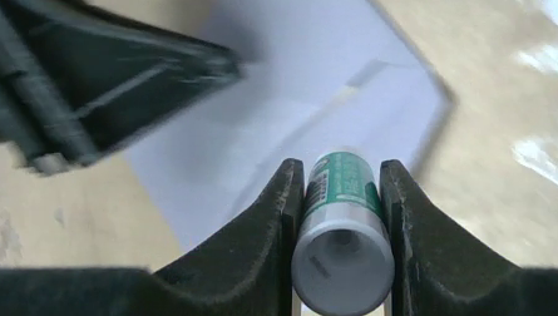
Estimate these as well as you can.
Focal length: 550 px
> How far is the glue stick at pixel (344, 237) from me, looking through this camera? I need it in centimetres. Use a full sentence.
The distance from the camera to the glue stick at pixel (344, 237) is 10.6 centimetres.
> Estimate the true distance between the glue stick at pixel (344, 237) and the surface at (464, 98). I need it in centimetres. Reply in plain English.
Straight-line distance, the glue stick at pixel (344, 237) to the surface at (464, 98): 13.4 centimetres.
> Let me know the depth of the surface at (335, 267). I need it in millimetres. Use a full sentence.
The range from the camera to the surface at (335, 267) is 106 millimetres.
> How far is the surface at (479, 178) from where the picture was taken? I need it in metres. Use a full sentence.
The surface at (479, 178) appears at a camera distance of 0.221 metres.
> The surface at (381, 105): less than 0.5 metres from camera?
yes
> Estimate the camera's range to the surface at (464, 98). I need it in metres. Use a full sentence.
Measured from the camera, the surface at (464, 98) is 0.217 metres away.
